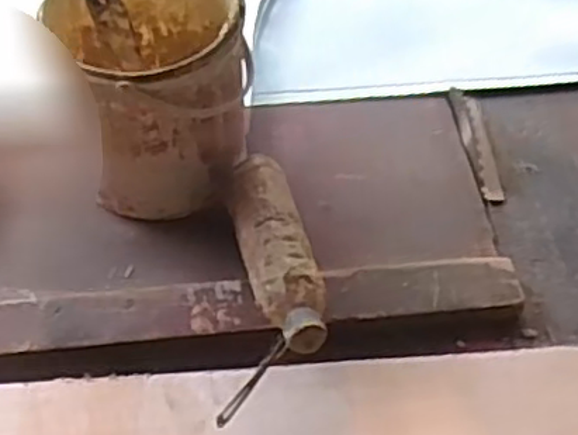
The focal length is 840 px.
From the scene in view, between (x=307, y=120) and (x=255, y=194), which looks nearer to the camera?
(x=255, y=194)

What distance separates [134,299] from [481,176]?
37.2 cm

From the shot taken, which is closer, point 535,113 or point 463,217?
point 463,217

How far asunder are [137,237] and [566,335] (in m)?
0.405

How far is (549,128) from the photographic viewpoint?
0.918 metres

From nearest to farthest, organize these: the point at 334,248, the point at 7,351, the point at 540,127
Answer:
the point at 7,351 → the point at 334,248 → the point at 540,127

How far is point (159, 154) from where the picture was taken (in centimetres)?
80.3

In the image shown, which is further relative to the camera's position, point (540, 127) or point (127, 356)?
point (540, 127)

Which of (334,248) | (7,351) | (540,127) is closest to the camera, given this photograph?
(7,351)

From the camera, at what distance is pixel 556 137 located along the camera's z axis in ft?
2.982

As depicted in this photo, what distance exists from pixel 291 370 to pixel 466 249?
22.8 centimetres

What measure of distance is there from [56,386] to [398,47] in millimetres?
558

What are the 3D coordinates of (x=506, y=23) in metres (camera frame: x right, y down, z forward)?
(0.261, -0.233, 1.011)

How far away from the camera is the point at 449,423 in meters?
0.672

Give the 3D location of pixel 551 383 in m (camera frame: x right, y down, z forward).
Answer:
(0.215, 0.136, 0.694)

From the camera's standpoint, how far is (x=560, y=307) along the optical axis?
77.3 cm

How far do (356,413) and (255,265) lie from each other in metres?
0.146

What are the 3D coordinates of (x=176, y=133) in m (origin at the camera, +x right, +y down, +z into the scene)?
(-0.109, -0.081, 0.802)

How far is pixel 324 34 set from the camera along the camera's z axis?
39.84 inches

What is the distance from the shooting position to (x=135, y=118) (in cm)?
80.0

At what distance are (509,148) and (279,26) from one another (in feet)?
1.055

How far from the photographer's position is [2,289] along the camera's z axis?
2.456 feet

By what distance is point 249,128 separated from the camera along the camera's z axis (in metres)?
0.927
